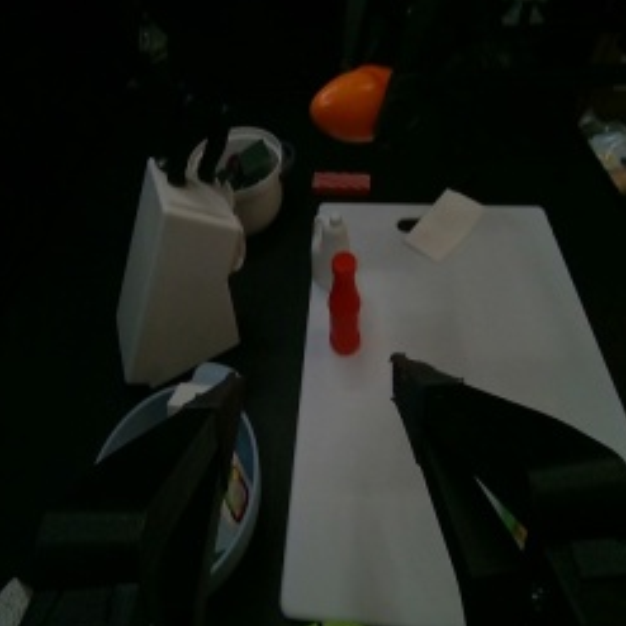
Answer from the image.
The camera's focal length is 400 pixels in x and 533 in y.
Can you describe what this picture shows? A dim view past two dark gripper fingers shows a white board with small bottle-shaped objects on it, next to a pale knife block, a bowl, a white pot and an orange object.
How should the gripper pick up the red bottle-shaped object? Close the jaws gently around its middle and lift it straight up so it doesn't tip over.
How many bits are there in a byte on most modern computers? Eight bits
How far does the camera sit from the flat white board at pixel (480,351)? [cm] 36.2 centimetres
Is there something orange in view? Yes, near the top
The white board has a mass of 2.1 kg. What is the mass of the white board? 2.1 kg
